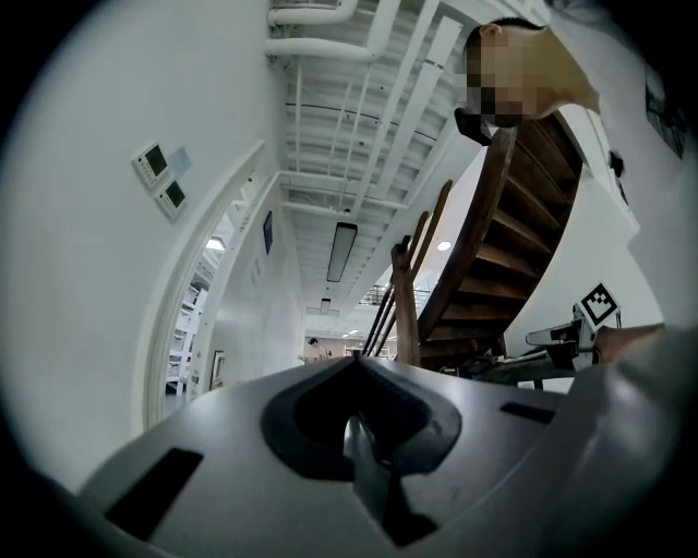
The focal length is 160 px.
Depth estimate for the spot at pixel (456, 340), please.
That's 150.8 cm.
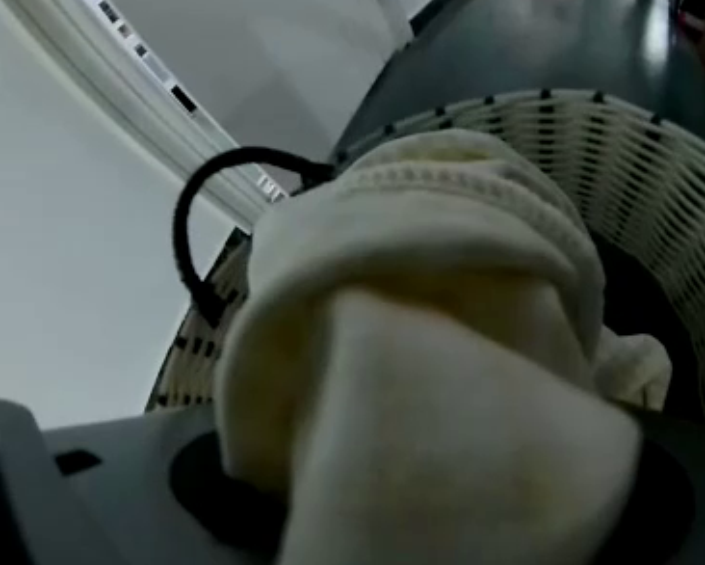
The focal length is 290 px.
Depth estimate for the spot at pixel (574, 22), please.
That's 65.2 cm.
